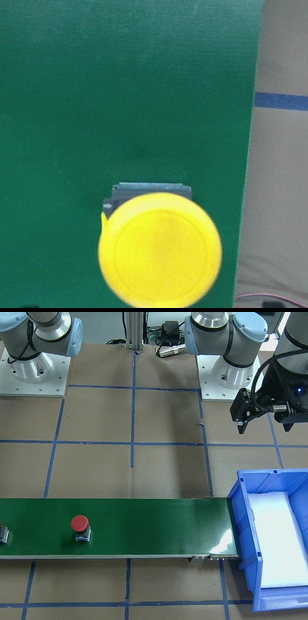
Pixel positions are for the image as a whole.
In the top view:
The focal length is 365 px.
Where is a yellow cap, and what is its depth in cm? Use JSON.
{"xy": [159, 251], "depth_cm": 13.8}
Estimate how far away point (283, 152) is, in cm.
25.7
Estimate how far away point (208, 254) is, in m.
0.140
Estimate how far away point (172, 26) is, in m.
0.172
